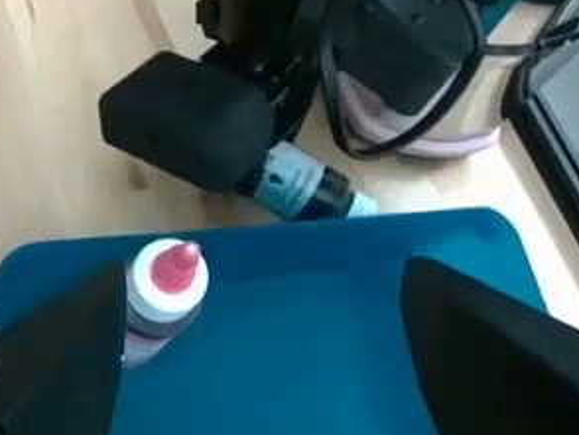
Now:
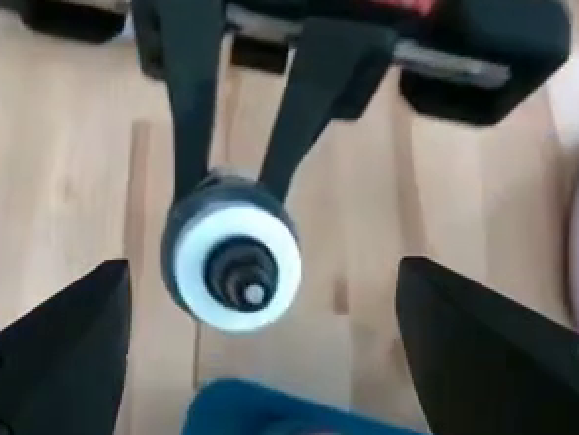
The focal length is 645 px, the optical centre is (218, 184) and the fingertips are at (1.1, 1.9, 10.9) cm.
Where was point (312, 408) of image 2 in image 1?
[133, 239]
